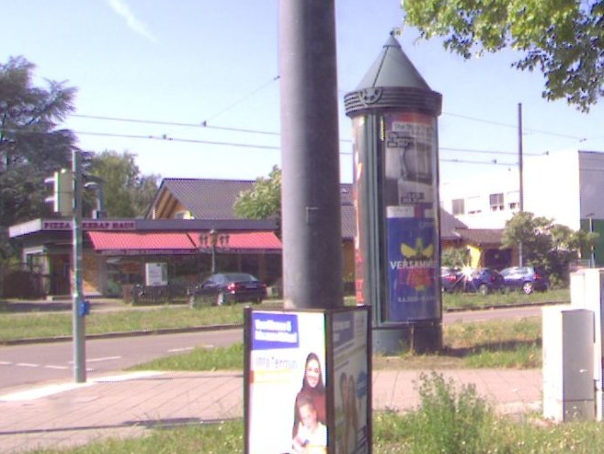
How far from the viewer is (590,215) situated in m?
63.9

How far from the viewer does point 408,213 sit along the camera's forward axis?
15.4 metres

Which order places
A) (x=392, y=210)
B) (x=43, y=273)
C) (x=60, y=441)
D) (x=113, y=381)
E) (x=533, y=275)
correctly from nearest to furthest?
1. (x=60, y=441)
2. (x=113, y=381)
3. (x=392, y=210)
4. (x=533, y=275)
5. (x=43, y=273)

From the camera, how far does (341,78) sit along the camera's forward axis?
491 cm

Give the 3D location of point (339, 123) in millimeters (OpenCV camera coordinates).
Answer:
(209, -514, 4792)

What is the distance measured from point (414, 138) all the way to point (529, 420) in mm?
8362

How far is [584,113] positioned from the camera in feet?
82.4

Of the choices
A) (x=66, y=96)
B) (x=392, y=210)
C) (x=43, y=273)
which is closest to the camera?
(x=392, y=210)

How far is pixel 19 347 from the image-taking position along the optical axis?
19612mm

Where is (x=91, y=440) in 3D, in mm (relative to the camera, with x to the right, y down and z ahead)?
(-1711, 1739, 8172)

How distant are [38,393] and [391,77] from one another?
722 cm

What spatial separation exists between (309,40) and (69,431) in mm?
5904

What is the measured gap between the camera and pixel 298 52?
473 centimetres

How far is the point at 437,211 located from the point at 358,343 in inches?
441

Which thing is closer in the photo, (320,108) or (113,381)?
(320,108)

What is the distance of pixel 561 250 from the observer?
1946 inches

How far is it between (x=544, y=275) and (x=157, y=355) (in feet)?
112

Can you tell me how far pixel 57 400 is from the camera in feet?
39.2

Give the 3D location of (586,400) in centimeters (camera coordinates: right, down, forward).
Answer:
(263, 155, 804)

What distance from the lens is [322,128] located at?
4.72 metres

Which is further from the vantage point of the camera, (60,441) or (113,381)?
(113,381)

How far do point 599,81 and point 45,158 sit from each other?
2188 inches

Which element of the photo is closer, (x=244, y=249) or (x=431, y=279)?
(x=431, y=279)
